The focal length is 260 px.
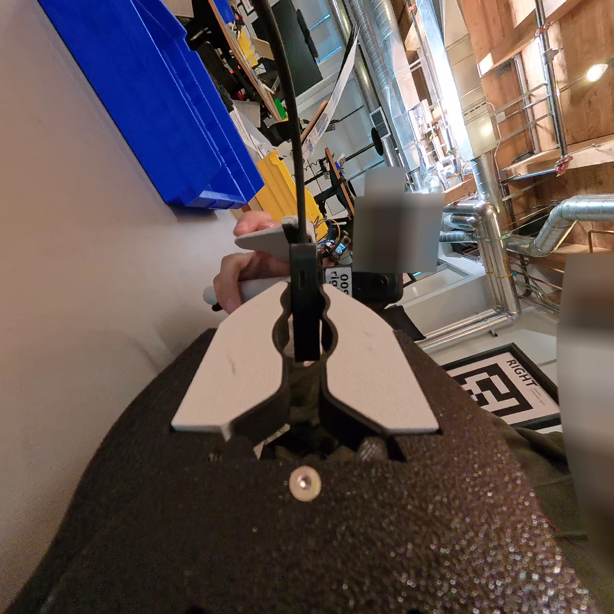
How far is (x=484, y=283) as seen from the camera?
3.974m

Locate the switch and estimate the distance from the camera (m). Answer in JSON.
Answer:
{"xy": [302, 332], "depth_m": 0.127}

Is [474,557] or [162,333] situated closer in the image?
[474,557]

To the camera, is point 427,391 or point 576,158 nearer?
point 427,391

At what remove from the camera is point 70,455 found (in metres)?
0.160

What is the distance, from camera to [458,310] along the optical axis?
4.075 meters

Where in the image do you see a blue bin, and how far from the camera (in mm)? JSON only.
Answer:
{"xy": [149, 99], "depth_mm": 312}

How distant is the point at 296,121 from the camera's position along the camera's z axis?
0.116 m

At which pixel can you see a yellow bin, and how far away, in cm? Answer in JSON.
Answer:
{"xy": [282, 186], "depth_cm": 73.6}

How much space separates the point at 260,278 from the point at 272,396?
7.23 inches

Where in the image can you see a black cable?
[292,133]

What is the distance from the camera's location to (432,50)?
2885 mm

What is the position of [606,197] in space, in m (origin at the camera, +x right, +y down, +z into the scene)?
(2.276, -0.834, 1.956)

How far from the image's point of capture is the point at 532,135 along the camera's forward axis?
3.150m

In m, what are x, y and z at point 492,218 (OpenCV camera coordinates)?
(2.249, -1.073, 3.116)

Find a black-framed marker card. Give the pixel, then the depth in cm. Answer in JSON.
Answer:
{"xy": [491, 389], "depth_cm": 69.5}

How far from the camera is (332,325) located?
97 mm

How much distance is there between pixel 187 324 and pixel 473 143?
12.954 ft

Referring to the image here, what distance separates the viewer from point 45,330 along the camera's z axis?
17.5cm

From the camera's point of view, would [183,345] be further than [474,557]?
Yes

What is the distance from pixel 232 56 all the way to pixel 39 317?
3.661 m

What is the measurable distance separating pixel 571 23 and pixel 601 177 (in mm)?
1394
